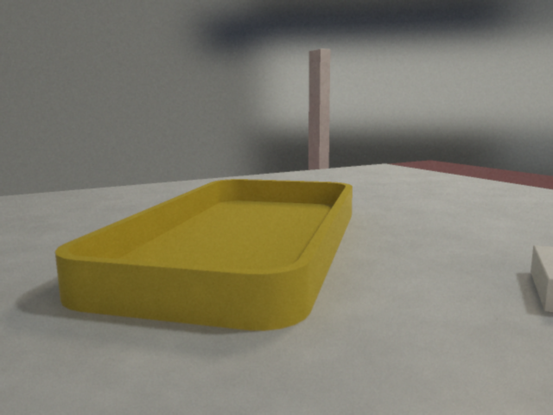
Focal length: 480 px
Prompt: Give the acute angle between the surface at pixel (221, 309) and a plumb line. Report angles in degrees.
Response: ~0 deg.

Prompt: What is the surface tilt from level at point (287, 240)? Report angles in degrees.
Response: ~0 deg.

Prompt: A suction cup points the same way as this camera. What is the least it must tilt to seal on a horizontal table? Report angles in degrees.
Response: ~78 deg.

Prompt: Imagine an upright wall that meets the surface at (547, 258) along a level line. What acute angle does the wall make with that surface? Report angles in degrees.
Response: ~90 deg.

